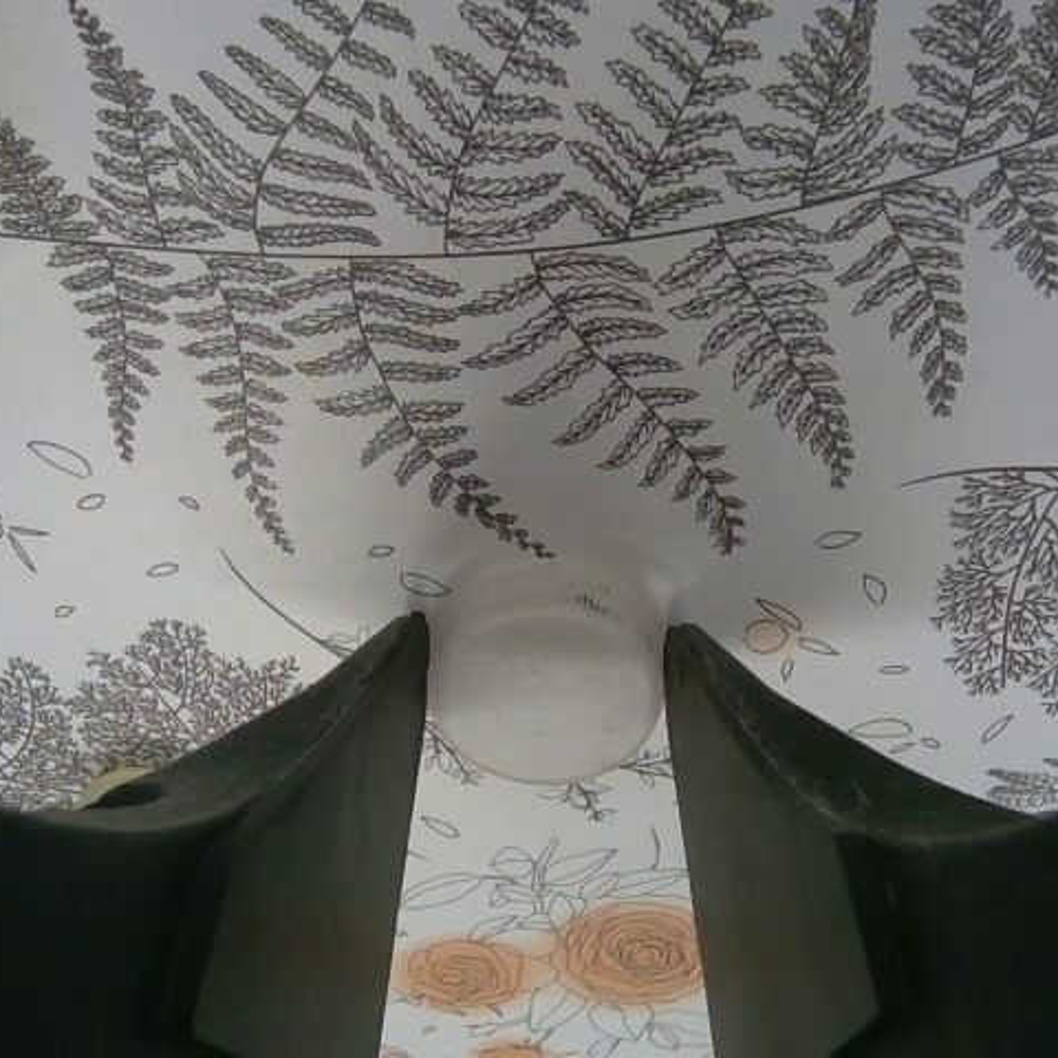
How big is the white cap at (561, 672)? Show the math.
Physical size ≈ 3.7 cm
Edges: (430, 672), (660, 672)
Apparent size = 660 - 430 = 230 px
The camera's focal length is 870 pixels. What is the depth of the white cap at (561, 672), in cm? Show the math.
Distance = focal length · physical size / apparent size = 870 · 3.7 / 230 = 14.0 cm
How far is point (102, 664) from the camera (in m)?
0.155
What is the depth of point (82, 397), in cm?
12.9
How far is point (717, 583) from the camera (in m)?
0.143
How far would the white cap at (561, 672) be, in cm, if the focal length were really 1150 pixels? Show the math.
Distance = focal length · physical size / apparent size = 1150 · 3.7 / 230 = 18.5 cm
